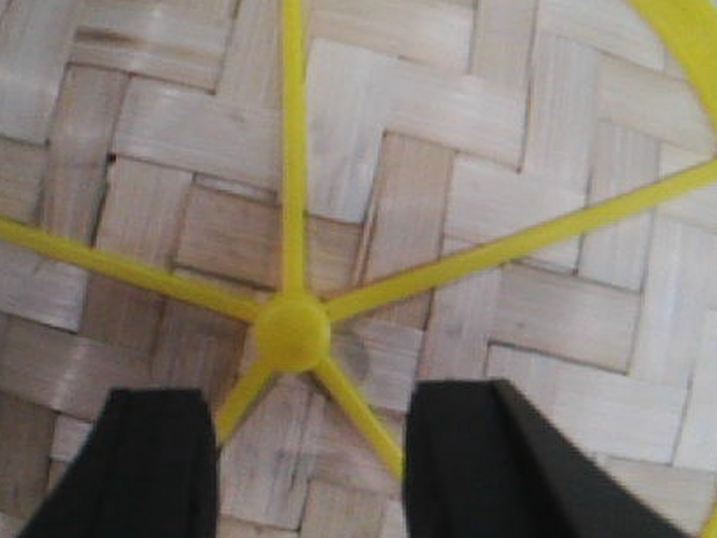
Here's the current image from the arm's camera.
> Need to know the nearer one: the spot at (496, 510) or the spot at (700, 494).
The spot at (496, 510)
> Tell me how far into the scene the spot at (0, 384) sits, measured from the camera. I need it in meters.
Approx. 0.169 meters
> Estimate the camera's range to the spot at (427, 229). I need it in meters.
Approx. 0.168 meters
> Depth estimate for the spot at (547, 206), please. I need it in meters.
Approx. 0.173 meters
> What's the depth to the spot at (542, 46)? I need it in meters.
Approx. 0.178 meters
> camera to the spot at (23, 238) distance pls
I need it in meters.
Approx. 0.166 meters
> Not the pixel distance, the real one: how far is the spot at (23, 238) from the spot at (427, 229)? I need it in meters.
Approx. 0.079 meters
